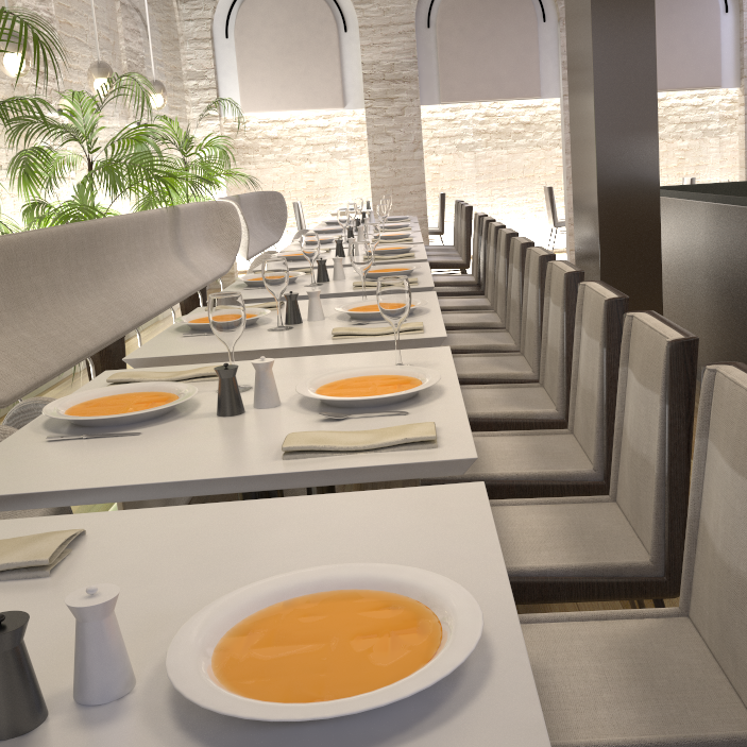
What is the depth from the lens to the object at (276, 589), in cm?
97.2
